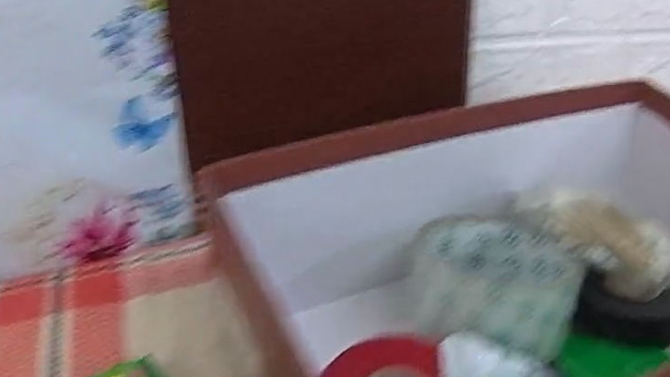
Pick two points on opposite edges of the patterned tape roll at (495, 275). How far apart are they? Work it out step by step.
Real span ≈ 8.7 cm
Edges: (406, 261), (575, 308)
Span in the image = √((575 - 406)² + (308 - 261)²) = 175 px
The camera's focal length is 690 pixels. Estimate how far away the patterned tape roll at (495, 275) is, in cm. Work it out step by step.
Distance = focal length × real span / span in the image = 690 × 8.7 / 175 = 34.3 cm
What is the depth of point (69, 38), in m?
0.36
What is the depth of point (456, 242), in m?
0.35
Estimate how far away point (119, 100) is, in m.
0.39
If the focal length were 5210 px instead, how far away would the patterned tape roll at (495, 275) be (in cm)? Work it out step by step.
Distance = focal length × real span / span in the image = 5210 × 8.7 / 175 = 259.0 cm
